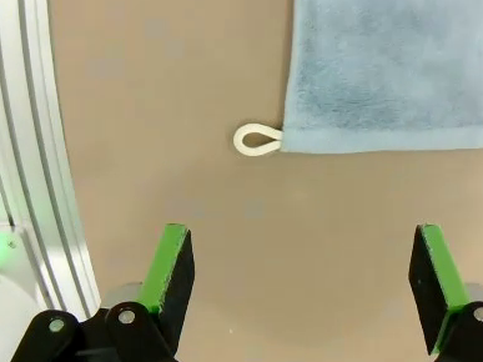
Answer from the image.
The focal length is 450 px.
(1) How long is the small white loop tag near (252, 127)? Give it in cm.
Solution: 3.1
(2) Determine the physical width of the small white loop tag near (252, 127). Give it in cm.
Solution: 2.1
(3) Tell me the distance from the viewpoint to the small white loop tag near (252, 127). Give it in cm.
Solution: 29.1
